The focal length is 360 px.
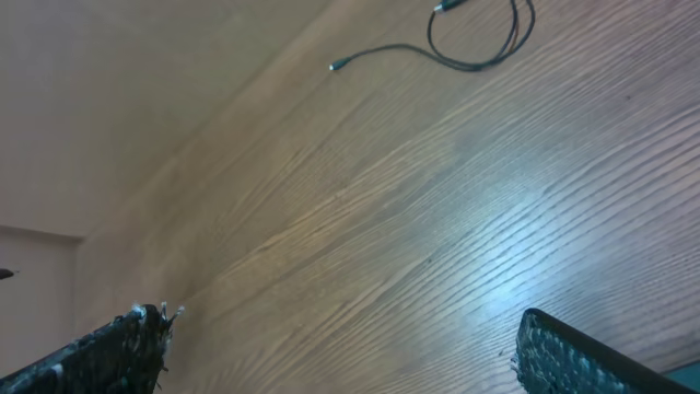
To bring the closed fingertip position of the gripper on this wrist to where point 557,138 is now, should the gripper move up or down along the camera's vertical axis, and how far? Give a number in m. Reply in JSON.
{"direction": "up", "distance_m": 0.103}

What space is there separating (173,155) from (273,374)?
1.981 feet

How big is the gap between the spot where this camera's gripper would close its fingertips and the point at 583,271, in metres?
0.38

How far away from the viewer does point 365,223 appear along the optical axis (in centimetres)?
53.5

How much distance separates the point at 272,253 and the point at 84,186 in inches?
23.94

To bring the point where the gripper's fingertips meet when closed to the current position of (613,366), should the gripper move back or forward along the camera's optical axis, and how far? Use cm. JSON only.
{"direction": "back", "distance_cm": 3.0}

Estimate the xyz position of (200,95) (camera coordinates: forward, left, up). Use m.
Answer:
(0.792, 0.327, 0.223)

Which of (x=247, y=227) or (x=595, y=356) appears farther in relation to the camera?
(x=247, y=227)

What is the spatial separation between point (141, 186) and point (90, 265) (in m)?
0.29

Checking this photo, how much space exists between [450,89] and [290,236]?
34.8cm

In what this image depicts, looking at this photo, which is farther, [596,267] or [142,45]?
[142,45]

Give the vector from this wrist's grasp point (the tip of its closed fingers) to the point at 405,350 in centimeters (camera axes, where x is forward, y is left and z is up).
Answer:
(36.1, -7.5, -16.5)

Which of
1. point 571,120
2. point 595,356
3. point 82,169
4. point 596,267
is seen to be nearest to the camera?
point 595,356

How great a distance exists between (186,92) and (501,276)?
0.72m

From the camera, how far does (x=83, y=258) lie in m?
1.03

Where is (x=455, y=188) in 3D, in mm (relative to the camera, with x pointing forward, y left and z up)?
(473, -145, 9)

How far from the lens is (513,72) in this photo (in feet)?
1.54

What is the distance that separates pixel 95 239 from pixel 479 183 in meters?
1.07

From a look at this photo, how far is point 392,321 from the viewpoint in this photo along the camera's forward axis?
0.47m

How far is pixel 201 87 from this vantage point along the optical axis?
77.5 cm

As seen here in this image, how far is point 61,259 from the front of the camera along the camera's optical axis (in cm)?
102.8

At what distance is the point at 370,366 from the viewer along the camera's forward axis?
47.6 cm

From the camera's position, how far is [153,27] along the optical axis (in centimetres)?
64.3

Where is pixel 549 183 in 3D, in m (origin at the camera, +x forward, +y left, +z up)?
(0.413, -0.237, 0.014)

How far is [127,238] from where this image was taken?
0.92 meters

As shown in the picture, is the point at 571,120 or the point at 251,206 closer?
the point at 571,120

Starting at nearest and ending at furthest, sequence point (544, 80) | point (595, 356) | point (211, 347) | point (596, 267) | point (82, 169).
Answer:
1. point (595, 356)
2. point (596, 267)
3. point (544, 80)
4. point (211, 347)
5. point (82, 169)
